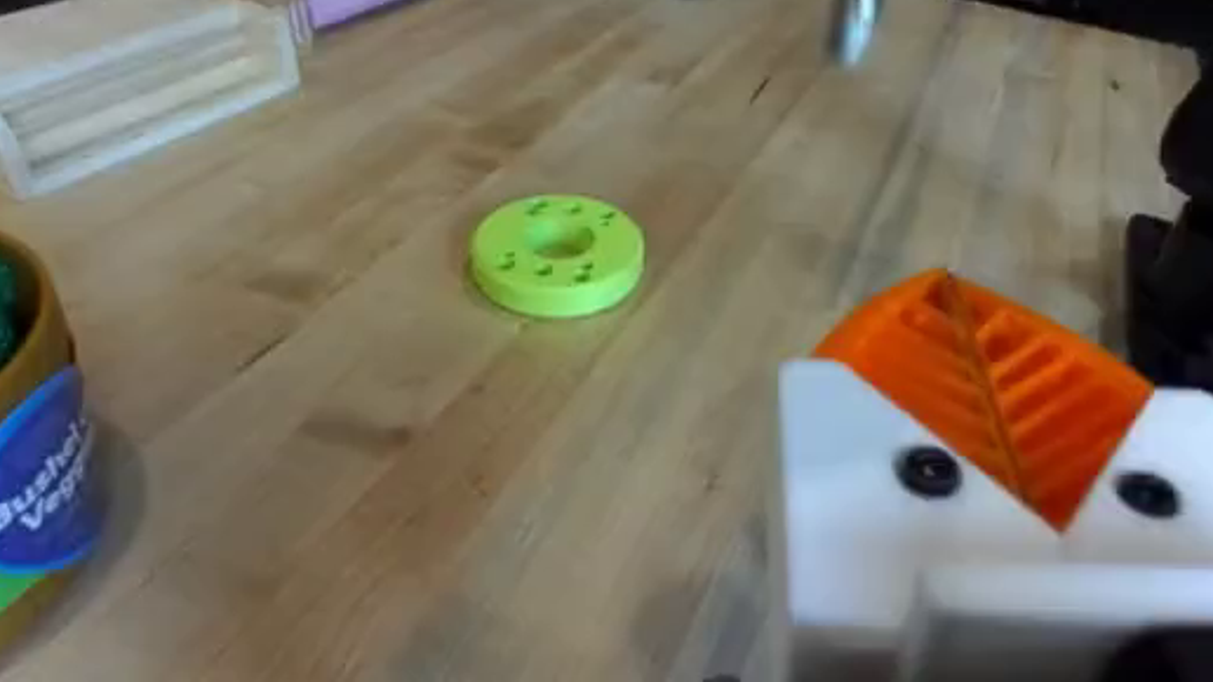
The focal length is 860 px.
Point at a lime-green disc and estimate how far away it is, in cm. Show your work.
Position in the image: (560, 245)
Edge pixels: (471, 256), (642, 256)
Apparent size = 642 - 471 = 171 px
True size: about 8.6 cm
Depth = focal length * true size / apparent size = 860 * 8.6 / 171 = 43.3 cm
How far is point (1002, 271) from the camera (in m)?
0.506
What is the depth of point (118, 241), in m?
0.438
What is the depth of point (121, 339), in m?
0.384
